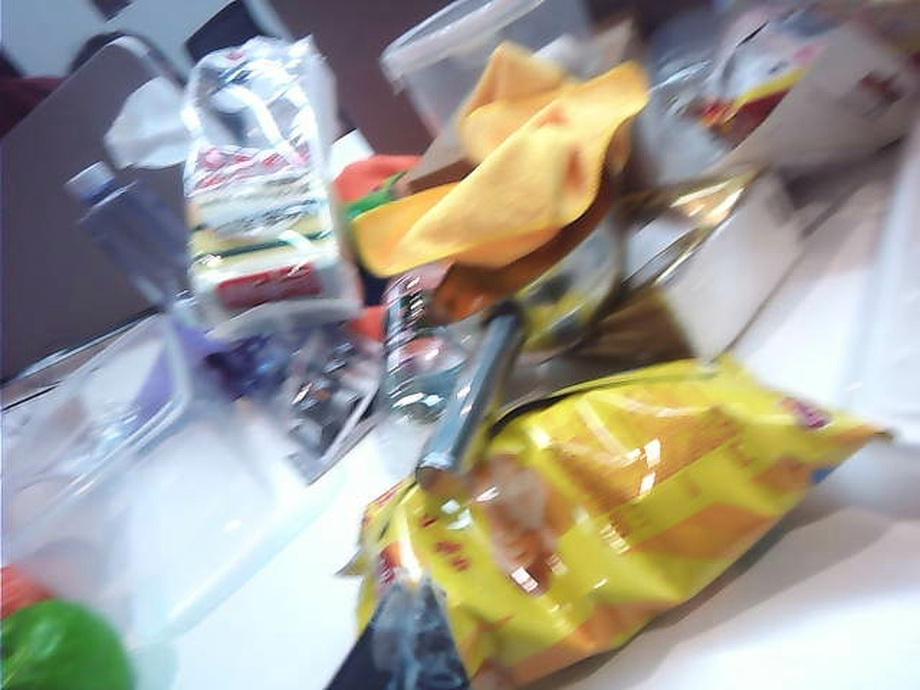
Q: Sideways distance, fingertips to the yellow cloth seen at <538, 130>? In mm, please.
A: right: 43 mm
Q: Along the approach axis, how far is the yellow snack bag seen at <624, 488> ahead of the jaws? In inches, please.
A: about 4.0 in
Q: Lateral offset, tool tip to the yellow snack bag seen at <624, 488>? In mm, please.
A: right: 59 mm
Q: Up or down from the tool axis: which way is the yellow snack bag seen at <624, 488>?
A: down
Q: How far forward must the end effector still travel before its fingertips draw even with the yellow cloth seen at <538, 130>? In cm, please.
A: about 32.5 cm
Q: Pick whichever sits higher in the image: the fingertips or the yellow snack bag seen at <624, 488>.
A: the yellow snack bag seen at <624, 488>
